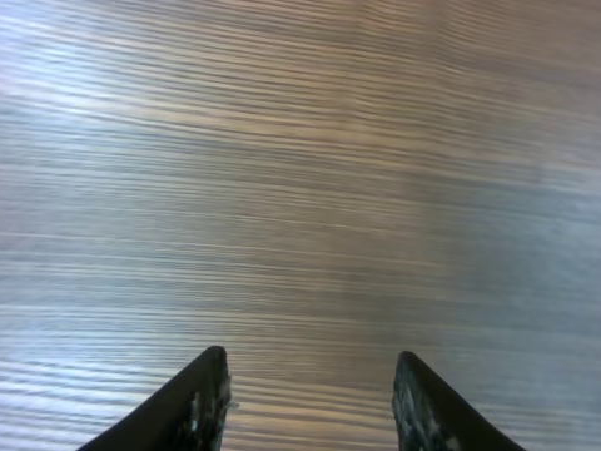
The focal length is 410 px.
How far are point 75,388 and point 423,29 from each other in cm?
24.6

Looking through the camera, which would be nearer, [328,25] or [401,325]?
[328,25]

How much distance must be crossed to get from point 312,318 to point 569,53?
0.185 meters

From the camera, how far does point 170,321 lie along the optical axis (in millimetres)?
205

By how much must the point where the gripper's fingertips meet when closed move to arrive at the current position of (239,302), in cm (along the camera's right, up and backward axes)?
(-3.3, -0.5, -11.1)

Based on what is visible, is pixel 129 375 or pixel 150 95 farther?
pixel 129 375

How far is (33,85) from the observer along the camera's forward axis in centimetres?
18.1

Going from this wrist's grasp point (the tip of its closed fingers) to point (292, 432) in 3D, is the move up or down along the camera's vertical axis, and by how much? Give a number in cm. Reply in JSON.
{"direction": "down", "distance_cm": 8.0}

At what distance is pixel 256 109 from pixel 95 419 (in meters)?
0.178

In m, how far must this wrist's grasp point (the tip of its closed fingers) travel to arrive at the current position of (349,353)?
0.128

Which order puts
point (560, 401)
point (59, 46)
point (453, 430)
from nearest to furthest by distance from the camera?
1. point (453, 430)
2. point (59, 46)
3. point (560, 401)

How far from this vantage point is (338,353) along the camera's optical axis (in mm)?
215

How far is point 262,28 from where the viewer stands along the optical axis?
0.599ft

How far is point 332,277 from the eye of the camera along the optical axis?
0.679 feet

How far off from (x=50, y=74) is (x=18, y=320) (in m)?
0.117

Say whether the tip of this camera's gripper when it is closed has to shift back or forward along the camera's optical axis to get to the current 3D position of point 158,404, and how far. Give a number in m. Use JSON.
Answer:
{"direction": "back", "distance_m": 0.029}

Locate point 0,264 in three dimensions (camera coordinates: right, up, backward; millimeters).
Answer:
(-141, -19, -194)

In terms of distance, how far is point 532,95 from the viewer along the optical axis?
0.197m

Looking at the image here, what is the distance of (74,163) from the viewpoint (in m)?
0.188

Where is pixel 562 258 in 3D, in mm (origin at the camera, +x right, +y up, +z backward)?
(143, -18, -214)

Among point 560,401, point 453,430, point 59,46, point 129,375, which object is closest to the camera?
point 453,430

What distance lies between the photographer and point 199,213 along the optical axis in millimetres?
196

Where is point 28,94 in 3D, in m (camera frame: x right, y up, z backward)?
(-0.119, 0.058, -0.182)

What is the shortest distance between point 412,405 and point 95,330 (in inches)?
6.95

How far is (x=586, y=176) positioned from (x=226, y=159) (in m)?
0.186

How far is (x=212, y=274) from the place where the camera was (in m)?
0.202

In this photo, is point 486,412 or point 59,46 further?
point 486,412
